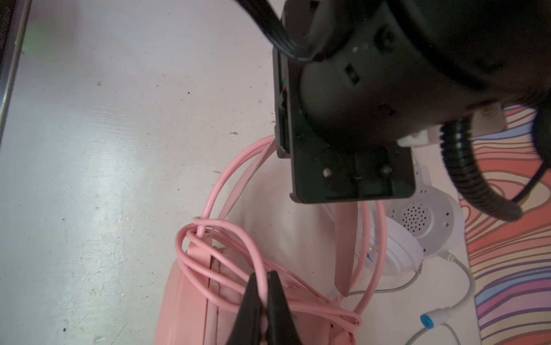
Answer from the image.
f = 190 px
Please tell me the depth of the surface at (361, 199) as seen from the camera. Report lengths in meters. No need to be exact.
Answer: 0.10
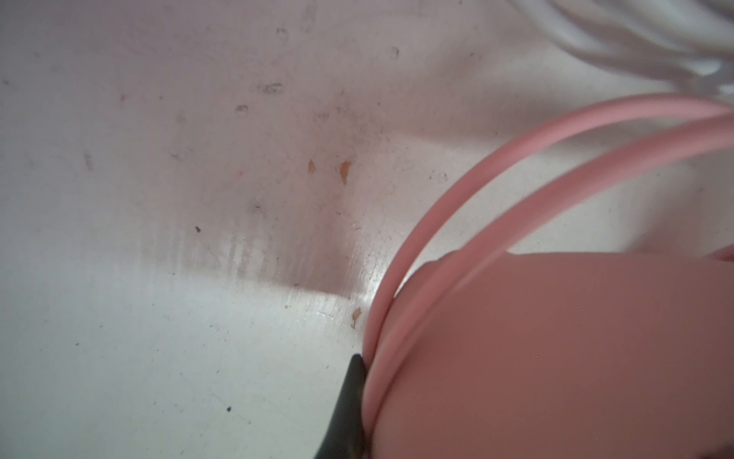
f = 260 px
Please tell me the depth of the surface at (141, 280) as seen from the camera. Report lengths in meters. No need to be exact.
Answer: 0.10
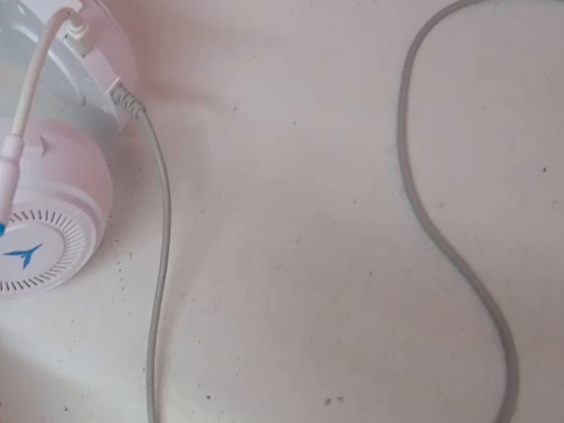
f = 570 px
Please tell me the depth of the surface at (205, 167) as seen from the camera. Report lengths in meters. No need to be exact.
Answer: 0.32
